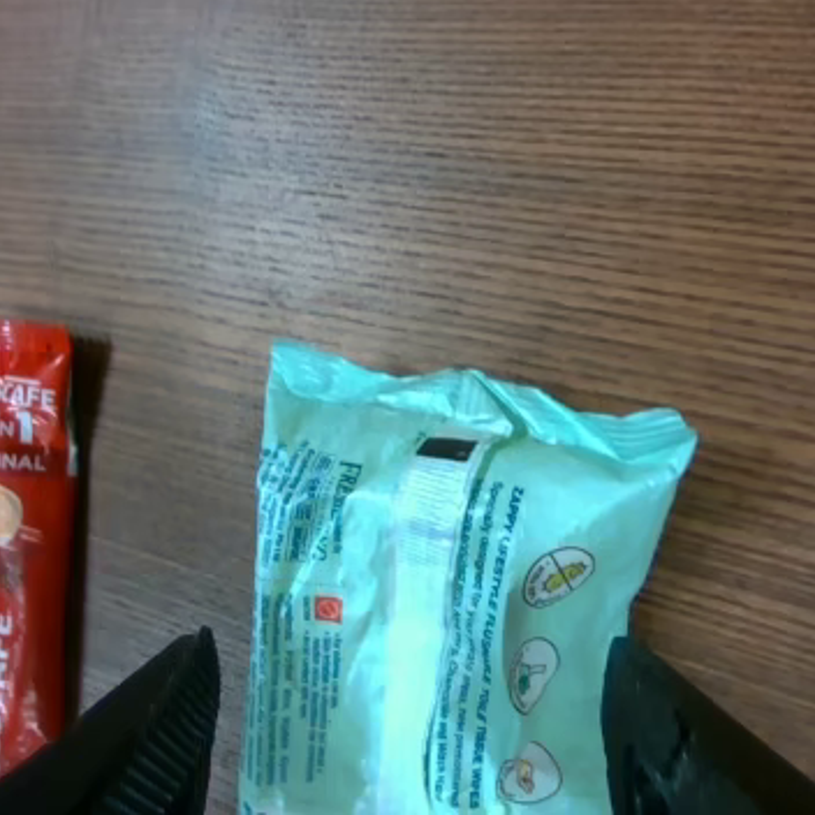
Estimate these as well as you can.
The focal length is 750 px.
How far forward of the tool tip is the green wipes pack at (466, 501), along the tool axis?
approximately 30 millimetres
